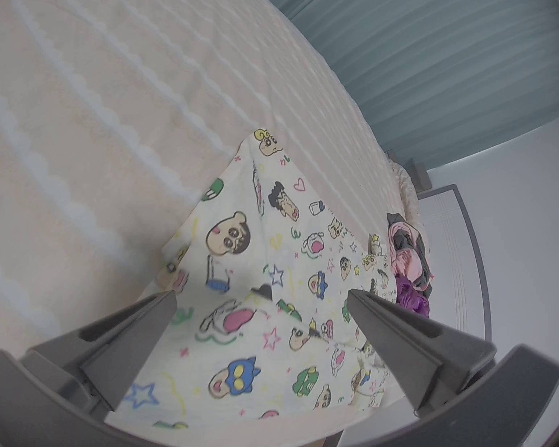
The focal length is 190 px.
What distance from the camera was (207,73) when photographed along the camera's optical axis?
0.209 metres

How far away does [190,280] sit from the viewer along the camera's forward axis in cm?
13.8

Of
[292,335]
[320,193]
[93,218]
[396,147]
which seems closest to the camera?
[93,218]

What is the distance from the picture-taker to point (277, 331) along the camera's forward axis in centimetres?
19.0

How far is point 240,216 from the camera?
0.193 meters

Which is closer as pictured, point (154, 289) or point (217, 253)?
point (154, 289)

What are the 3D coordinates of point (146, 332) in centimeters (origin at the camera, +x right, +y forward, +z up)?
(-5.3, 6.1, -4.7)

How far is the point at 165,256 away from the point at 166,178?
7.1 centimetres

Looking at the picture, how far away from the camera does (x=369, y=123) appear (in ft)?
4.352

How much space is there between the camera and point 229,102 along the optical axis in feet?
0.748

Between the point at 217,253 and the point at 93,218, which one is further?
the point at 217,253

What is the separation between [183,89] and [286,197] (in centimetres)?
20.2

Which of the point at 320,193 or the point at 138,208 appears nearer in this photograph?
the point at 138,208

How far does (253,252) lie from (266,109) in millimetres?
245

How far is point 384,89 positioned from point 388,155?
0.648 meters

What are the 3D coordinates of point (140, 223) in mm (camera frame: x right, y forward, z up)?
(-112, 128, -2)

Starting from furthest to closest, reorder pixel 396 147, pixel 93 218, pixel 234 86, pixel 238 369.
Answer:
pixel 396 147 → pixel 234 86 → pixel 238 369 → pixel 93 218

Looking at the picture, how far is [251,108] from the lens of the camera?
260mm

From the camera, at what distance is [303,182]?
0.305 m

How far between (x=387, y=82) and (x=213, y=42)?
136.9 cm

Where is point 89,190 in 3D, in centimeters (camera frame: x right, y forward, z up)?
(-14.4, 10.0, 2.1)

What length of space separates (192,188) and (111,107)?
11.7 centimetres

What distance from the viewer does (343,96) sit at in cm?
78.5
